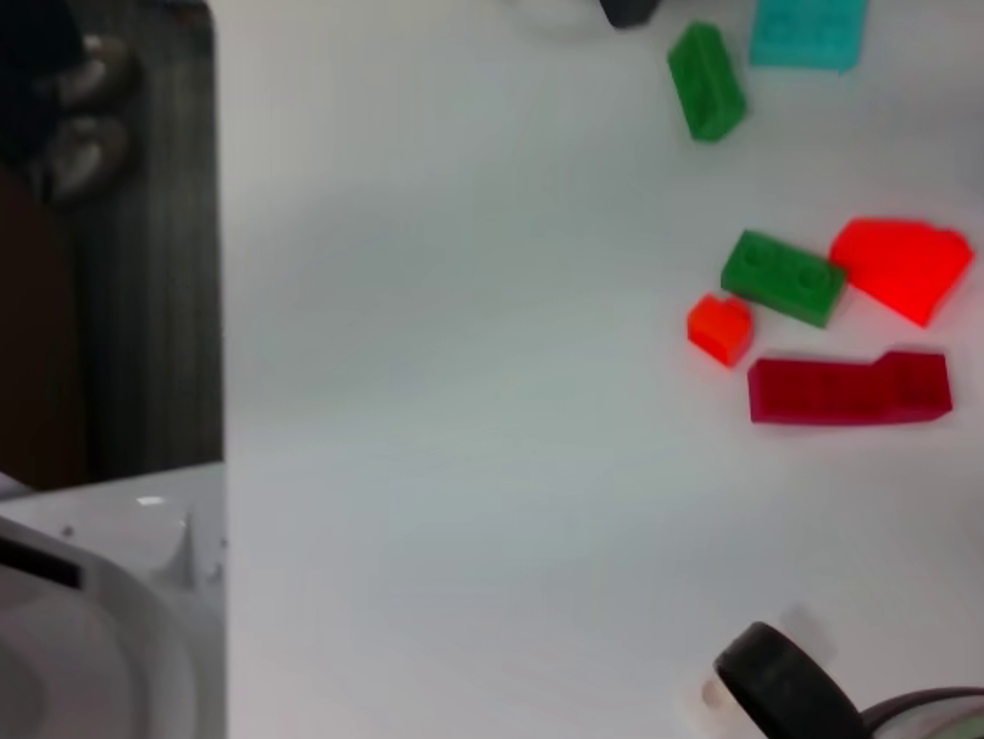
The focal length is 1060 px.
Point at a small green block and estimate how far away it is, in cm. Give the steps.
Pixel: (769, 271)
Edges: (730, 256), (836, 299)
Size in pixels = √((836 − 730)² + (299 − 256)²) = 114 px
Real size ≈ 3.1 cm
Distance from the camera = focal length × real size ÷ size in pixels = 1060 × 3.1 ÷ 114 = 28.8 cm
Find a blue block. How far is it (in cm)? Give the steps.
Pixel: (811, 11)
Edges: (755, 10), (864, 19)
Size in pixels = √((864 − 755)² + (19 − 10)²) = 109 px
Real size ≈ 3.2 cm
Distance from the camera = focal length × real size ÷ size in pixels = 1060 × 3.2 ÷ 109 = 31.1 cm
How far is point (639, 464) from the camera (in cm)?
29.6
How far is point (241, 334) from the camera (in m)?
0.336
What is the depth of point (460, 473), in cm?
30.5
